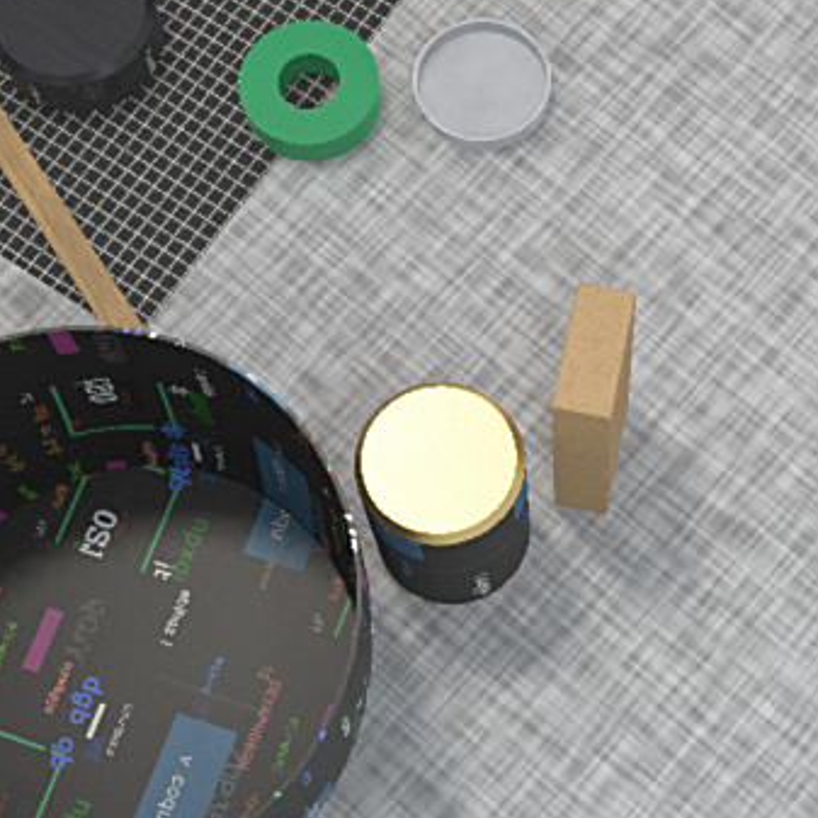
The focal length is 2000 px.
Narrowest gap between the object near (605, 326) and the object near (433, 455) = 0.013 metres
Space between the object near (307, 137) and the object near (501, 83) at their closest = 0.017 metres
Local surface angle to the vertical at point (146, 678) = 90°
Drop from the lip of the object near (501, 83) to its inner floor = 0.009 metres
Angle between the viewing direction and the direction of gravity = 21°
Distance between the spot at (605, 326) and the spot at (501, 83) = 0.240 metres
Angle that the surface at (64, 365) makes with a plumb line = 2°
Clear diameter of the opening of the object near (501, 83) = 0.067 metres
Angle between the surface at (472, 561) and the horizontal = 90°
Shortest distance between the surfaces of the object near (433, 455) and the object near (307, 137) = 0.173 metres
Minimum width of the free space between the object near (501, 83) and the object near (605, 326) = 0.140 metres
